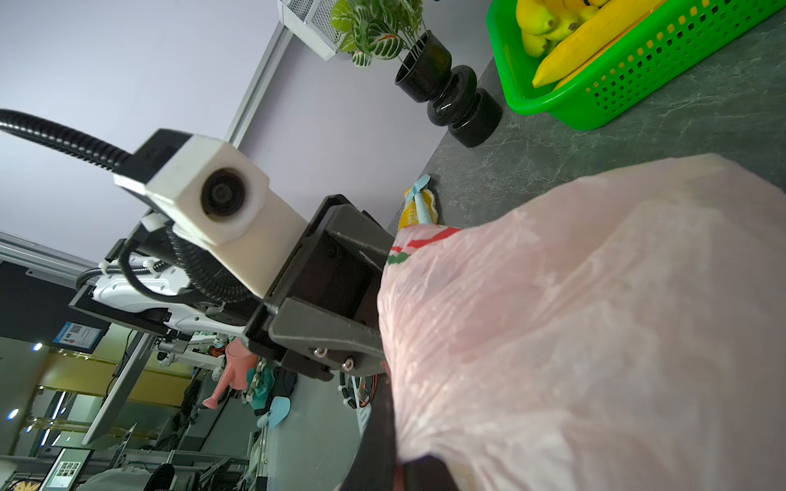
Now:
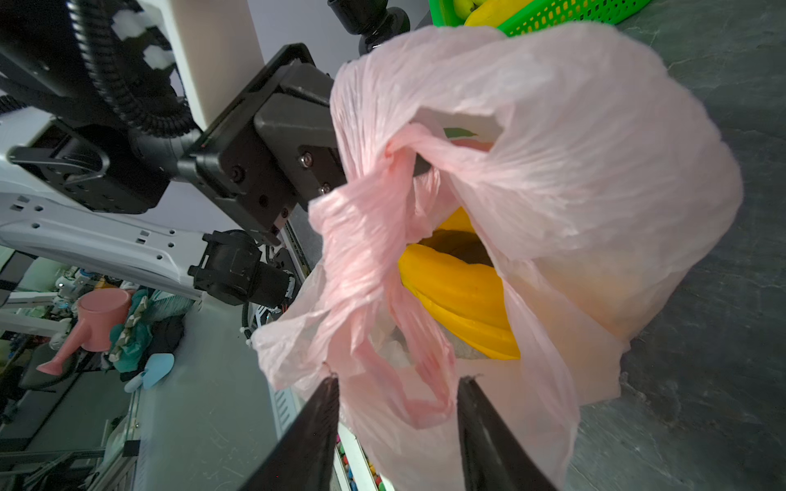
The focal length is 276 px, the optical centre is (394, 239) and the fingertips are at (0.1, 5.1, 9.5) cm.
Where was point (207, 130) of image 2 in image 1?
[265, 295]
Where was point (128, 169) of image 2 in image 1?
[236, 305]
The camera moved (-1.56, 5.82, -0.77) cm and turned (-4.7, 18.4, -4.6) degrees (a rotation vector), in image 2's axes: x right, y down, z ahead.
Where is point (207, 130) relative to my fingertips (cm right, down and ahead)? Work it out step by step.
Match in image 1: (265, 295)
Lens distortion: small
Without the rotation = (265, 295) rotated by (4.7, -18.4, 4.6) degrees = (131, 265)
Shift in y = 265 - 130 = 135 px
Pixels from centre = 265 - 239 = 26 px
Depth = (focal length × move down - pixels from centre × move ahead) / shift = (276 × 5.82 - 26 × (-0.77)) / 135 = (1606.32 - (-20.02)) / 135 = 1626.34 / 135 = 12.0 cm
Right of the camera ≈ -8.2 cm
Down from the camera ≈ -4.5 cm
Offset = (right, down, depth) - fingertips = (-8.2, -4.5, 12.0) - (0.1, 5.1, 9.5) = (-8.3, -9.6, 2.5) cm
If I closed now, would that point be between the fingertips? no
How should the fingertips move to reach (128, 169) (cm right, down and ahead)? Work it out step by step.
Match in image 1: (236, 305)
Lens distortion: small, but non-square pixels can throw off triangulation
Estimated depth ≈ 16.9 cm
Right of the camera ≈ -16.4 cm
Down from the camera ≈ -4.0 cm
Offset = (right, down, depth) - fingertips = (-16.4, -4.0, 16.9) - (0.1, 5.1, 9.5) = (-16.5, -9.1, 7.4) cm
If I closed now, would that point be between the fingertips? no
